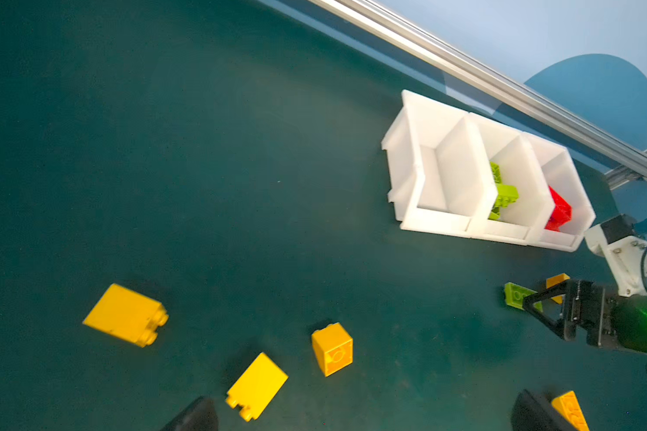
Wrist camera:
[request] Reading the image from its left edge, does the yellow cube brick at <330, 339> come later than the larger yellow lego at <128, 315>?
a: yes
b: no
[reply] a
[request] Pushed sideways the short way to the frame's border, which border does the larger yellow lego at <128, 315> hit, right or left?
a: left
b: right
[reply] a
